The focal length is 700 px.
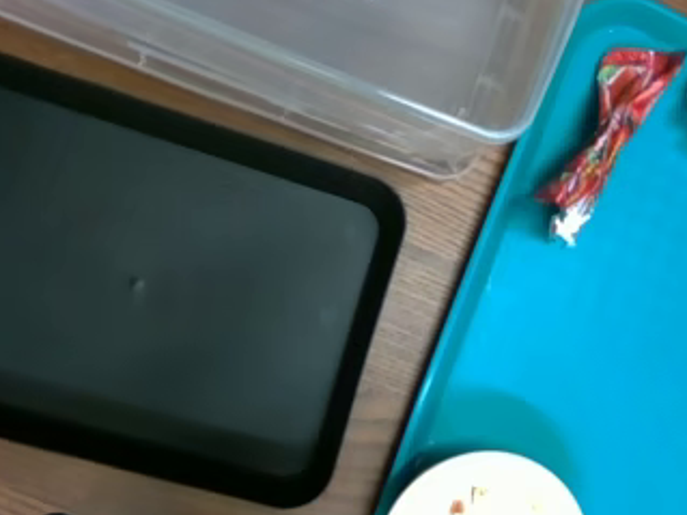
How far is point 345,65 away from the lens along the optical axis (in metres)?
0.427

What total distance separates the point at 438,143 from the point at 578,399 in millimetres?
182

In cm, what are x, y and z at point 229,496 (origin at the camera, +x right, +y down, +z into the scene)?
(-6.4, 13.6, 39.8)

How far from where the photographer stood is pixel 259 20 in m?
0.426

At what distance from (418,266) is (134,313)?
16.5cm

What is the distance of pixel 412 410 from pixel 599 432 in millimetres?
121

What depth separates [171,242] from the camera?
412mm

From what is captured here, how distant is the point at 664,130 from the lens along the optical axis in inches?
17.26

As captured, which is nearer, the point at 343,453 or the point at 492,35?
the point at 343,453

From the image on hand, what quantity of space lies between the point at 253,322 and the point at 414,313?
95mm

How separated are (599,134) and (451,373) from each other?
165 mm

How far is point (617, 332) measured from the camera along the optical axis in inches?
16.73

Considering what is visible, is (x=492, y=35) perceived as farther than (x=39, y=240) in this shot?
Yes

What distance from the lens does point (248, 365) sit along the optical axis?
0.408 metres

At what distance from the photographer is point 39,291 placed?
405 millimetres

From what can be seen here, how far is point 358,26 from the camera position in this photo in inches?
16.92

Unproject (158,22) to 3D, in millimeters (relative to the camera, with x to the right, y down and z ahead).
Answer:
(-86, -110, 349)

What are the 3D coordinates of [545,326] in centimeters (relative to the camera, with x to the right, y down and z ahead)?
(12.6, 4.3, 42.2)

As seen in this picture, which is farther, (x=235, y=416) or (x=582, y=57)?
(x=582, y=57)

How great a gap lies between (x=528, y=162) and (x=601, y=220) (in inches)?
2.38

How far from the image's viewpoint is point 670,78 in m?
0.411
